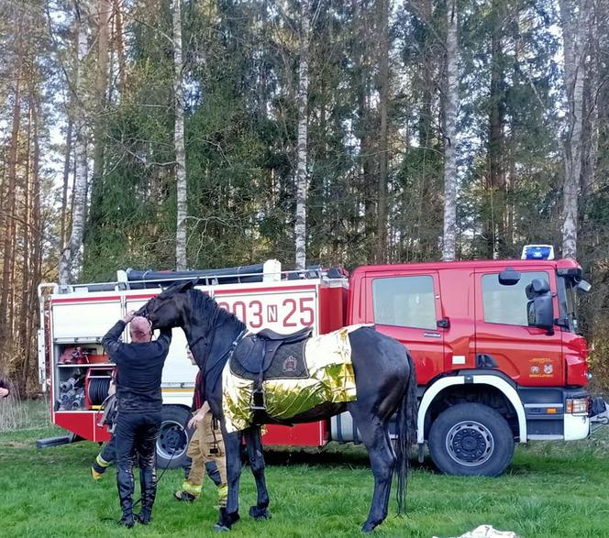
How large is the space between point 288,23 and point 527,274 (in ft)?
40.3

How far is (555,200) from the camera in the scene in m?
18.3

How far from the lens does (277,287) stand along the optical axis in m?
8.92

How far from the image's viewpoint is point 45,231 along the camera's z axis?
2508 centimetres

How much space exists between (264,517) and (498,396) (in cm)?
378

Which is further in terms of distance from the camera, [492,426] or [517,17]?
[517,17]

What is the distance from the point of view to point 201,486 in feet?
22.3

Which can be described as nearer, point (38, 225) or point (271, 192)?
point (271, 192)

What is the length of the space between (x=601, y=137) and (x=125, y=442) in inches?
618

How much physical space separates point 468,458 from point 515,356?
137 cm

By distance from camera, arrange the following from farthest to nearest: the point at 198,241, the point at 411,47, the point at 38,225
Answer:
the point at 38,225, the point at 411,47, the point at 198,241

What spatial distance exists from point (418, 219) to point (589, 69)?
5887mm

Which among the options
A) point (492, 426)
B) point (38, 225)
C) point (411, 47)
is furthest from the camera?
point (38, 225)

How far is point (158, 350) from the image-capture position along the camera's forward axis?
6.06 meters

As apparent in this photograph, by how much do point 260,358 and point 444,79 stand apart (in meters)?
13.2

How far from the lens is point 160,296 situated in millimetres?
6516

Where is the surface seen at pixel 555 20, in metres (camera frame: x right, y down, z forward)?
(7.26, -7.19, 19.47)

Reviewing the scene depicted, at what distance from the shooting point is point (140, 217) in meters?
17.8

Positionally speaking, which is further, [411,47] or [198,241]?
[411,47]

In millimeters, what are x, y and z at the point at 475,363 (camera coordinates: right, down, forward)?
(2085, 1151, 8203)

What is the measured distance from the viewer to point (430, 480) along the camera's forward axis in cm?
786

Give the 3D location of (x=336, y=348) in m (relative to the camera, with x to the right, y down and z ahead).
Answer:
(0.27, 0.69, 5.83)

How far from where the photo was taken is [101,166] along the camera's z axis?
18.2 meters
